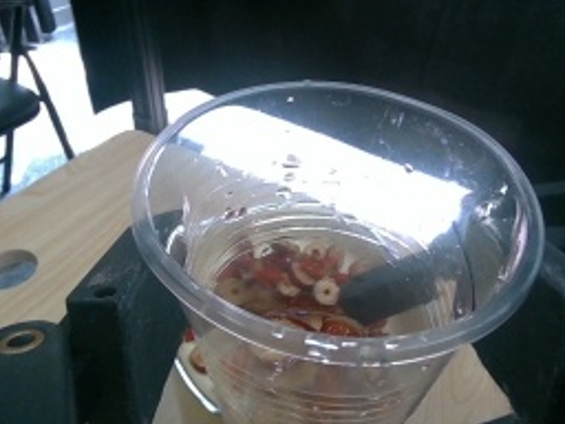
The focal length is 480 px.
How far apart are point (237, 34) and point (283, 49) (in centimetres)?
16.4

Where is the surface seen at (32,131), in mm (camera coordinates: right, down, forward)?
(-878, -282, 1680)

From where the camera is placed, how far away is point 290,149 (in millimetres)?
129

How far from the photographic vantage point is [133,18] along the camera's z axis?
53.63 inches

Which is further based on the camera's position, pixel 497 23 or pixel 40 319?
pixel 497 23

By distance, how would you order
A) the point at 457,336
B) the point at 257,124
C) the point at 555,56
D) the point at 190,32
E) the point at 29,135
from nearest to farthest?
the point at 457,336
the point at 257,124
the point at 555,56
the point at 190,32
the point at 29,135

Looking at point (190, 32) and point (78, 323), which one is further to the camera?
point (190, 32)

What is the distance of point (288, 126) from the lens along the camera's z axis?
12.5 centimetres

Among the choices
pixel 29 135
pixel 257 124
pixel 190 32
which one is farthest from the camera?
pixel 29 135

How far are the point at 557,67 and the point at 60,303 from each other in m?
1.09

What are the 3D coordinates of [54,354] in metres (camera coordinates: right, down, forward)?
(-0.032, 0.020, 0.065)

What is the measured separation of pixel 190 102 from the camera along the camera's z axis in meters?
1.66

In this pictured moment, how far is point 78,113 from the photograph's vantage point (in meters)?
1.74

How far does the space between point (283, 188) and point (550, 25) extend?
3.667 ft

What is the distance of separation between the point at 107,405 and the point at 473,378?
14.00 inches

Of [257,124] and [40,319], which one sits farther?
[40,319]

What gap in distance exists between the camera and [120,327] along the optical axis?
7.1 cm

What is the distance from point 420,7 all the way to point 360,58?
20.1 cm

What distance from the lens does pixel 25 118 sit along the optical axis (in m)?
1.02

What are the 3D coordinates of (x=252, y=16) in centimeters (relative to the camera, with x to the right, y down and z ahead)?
(-8.7, -56.4, 140.7)

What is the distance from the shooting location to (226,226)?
129 mm

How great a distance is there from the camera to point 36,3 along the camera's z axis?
2180 millimetres

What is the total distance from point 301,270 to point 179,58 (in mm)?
1518
